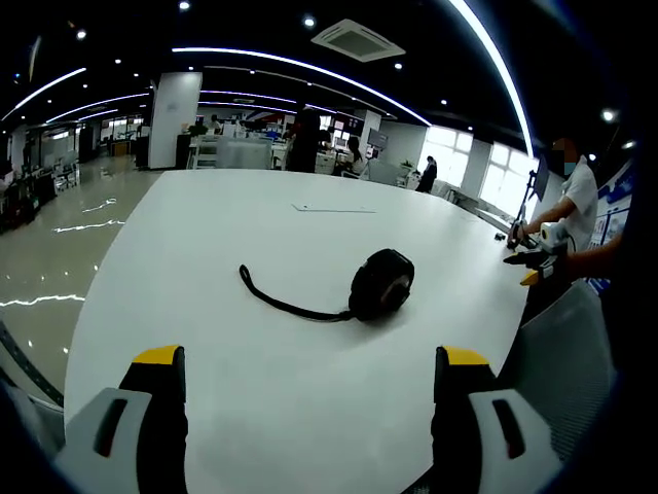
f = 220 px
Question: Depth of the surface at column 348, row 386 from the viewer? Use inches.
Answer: 7 in

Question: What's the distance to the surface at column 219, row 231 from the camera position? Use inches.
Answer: 16 in

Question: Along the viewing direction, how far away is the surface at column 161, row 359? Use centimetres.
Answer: 8 cm

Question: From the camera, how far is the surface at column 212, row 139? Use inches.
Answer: 101 in

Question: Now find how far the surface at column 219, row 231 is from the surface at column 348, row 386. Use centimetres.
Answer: 36 cm

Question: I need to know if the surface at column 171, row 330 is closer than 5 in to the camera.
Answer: no

